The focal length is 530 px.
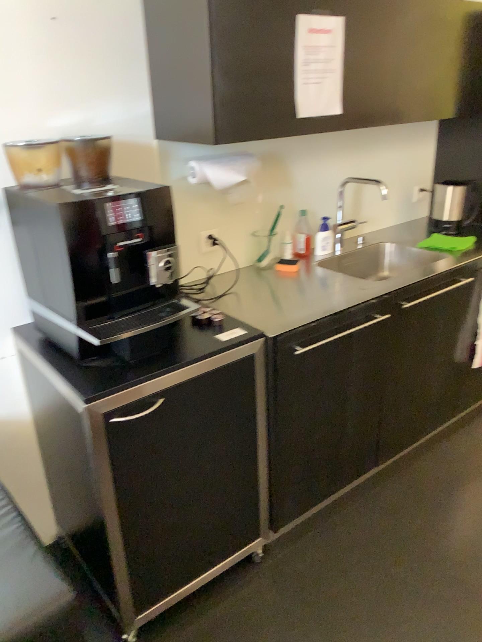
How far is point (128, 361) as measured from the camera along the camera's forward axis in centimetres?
147

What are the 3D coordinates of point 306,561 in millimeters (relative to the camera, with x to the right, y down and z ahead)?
(239, 892, 1913)

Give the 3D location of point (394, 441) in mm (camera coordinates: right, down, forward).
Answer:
(672, 556, 2320)

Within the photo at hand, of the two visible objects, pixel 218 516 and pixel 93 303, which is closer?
pixel 93 303

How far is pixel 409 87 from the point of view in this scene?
2066mm

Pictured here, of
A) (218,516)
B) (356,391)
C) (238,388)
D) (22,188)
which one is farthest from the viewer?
(356,391)

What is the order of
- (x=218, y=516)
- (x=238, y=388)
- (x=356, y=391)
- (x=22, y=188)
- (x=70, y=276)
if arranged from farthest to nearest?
(x=356, y=391), (x=218, y=516), (x=238, y=388), (x=22, y=188), (x=70, y=276)

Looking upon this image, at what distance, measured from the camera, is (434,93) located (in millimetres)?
2166

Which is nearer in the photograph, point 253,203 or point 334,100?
point 334,100

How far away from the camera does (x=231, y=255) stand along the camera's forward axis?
2.23 metres

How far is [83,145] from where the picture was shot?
59.9 inches

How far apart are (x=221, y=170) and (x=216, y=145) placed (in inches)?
4.6

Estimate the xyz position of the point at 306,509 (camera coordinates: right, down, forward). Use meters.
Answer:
(0.26, 0.77, 2.10)

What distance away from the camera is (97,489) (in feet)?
4.73

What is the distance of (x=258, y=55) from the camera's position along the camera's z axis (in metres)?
1.61

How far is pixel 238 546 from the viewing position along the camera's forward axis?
1866 mm

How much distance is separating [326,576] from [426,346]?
0.99 metres

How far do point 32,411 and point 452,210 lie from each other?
2069mm

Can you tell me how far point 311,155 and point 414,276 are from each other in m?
0.71

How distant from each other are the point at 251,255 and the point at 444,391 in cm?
109

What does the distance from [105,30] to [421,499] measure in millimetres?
2084

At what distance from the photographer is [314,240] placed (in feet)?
7.93
